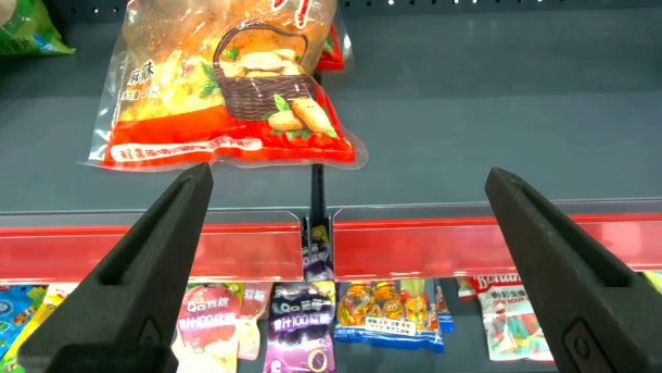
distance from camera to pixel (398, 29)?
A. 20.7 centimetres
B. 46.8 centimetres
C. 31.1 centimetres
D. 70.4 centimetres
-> B. 46.8 centimetres
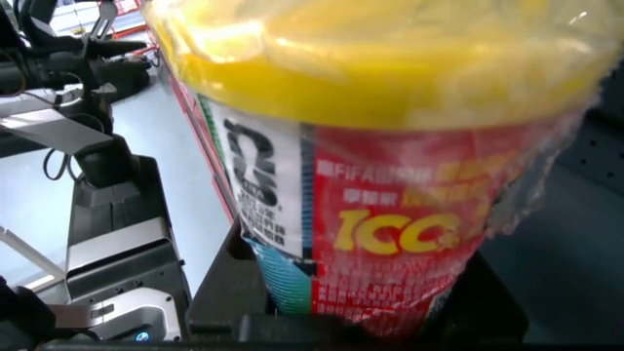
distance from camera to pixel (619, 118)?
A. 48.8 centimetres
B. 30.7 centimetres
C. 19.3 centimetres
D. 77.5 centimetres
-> B. 30.7 centimetres
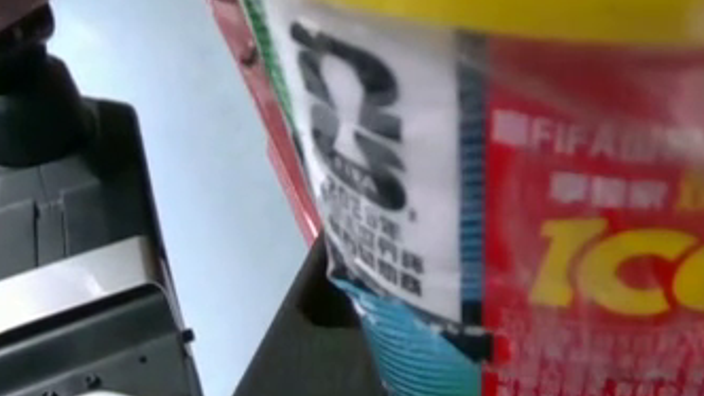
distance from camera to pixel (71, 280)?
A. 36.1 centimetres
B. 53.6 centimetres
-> B. 53.6 centimetres
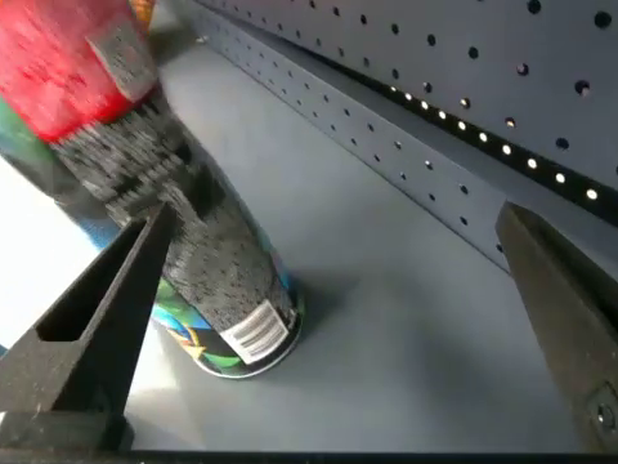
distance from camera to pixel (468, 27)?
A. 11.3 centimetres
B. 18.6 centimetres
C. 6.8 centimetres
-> B. 18.6 centimetres
